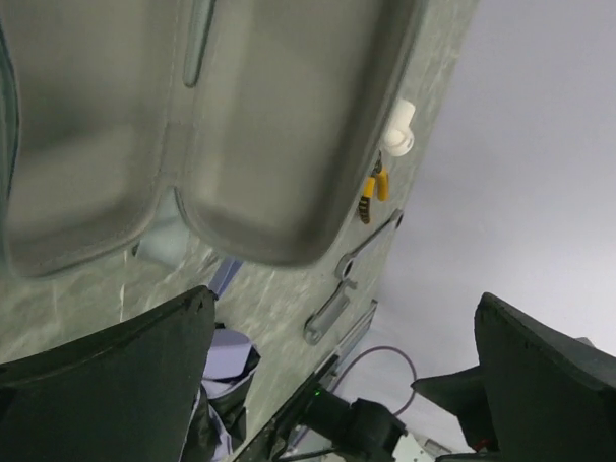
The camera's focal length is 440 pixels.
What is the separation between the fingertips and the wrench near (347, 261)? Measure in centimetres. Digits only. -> 41.6
